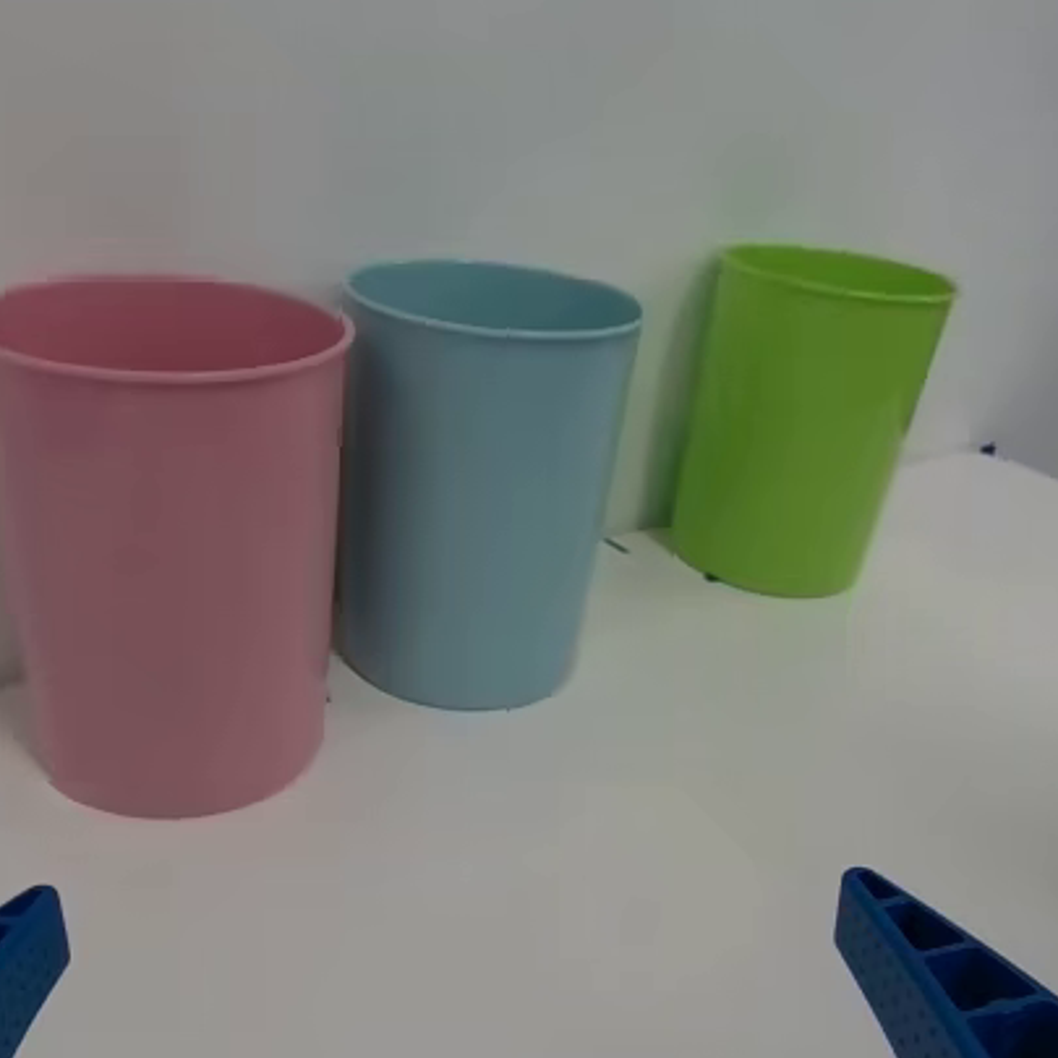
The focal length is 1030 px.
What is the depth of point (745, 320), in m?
0.694
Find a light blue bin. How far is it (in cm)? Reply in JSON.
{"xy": [479, 448], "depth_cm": 51.4}
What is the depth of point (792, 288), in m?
0.660
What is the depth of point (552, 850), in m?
0.497
